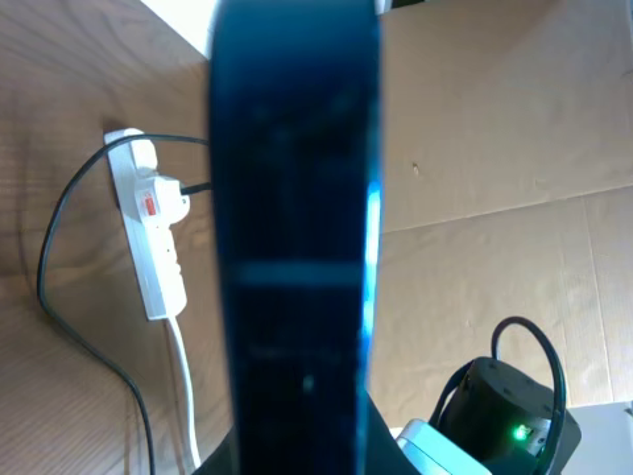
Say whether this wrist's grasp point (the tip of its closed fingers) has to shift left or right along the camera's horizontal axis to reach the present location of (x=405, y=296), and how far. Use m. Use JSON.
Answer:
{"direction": "right", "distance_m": 0.181}

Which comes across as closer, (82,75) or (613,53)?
(82,75)

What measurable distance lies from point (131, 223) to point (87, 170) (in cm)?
6.8

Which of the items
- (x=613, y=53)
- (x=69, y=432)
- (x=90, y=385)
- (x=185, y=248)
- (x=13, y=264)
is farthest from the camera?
(x=613, y=53)

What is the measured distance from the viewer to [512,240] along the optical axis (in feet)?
2.697

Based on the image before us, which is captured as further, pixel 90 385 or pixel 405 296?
pixel 405 296

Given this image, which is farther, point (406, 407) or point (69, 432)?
point (406, 407)

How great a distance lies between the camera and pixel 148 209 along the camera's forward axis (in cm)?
43.0

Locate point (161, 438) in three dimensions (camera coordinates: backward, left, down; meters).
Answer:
(-0.441, 0.161, 0.208)

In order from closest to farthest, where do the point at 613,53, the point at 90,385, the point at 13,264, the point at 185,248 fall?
the point at 13,264
the point at 90,385
the point at 185,248
the point at 613,53

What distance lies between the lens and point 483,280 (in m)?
0.839

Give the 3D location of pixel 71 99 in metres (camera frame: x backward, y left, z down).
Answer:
(-0.400, 0.230, -0.130)

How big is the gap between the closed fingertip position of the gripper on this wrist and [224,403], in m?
0.583

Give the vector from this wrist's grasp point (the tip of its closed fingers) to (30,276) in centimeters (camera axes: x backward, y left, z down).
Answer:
(-21.9, 21.1, -0.5)

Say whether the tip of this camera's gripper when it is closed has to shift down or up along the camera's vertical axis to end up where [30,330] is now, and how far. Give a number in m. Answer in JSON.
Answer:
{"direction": "down", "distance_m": 0.033}

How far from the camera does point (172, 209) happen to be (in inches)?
17.50

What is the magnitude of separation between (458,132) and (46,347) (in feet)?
2.428

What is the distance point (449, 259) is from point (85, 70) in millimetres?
680

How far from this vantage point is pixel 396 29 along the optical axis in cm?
80.7

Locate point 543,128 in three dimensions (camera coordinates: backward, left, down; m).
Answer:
(-0.790, -0.422, -0.202)

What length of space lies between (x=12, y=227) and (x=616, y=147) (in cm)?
91.3

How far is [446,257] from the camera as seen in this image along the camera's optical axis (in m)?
0.846

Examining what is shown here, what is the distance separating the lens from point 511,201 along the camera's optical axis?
0.814 m

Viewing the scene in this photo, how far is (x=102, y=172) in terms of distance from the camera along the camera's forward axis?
0.426 meters

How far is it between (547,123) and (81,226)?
783mm

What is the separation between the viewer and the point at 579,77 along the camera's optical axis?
0.770 metres

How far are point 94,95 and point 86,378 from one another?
278mm
